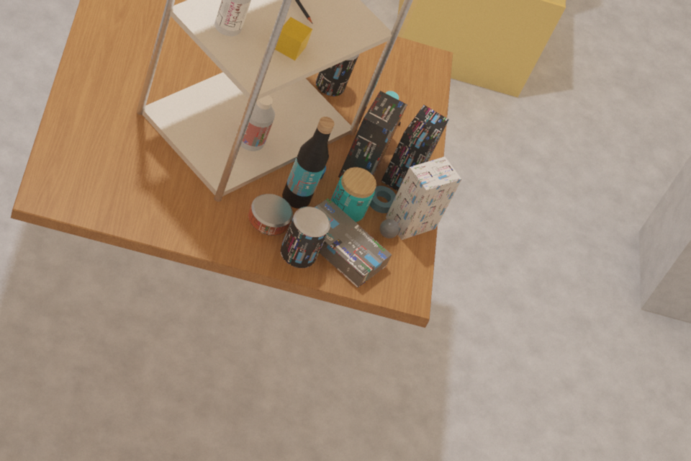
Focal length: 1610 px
How broad is the box at <374, 134>?
A: 0.5 ft
B: 0.2 ft
B

What's your best estimate of how long the box at <374, 134> is?
A: 0.5 ft
B: 0.8 ft
A

Determine whether the jar is narrower than 0.33 ft.
A: Yes
B: No
A

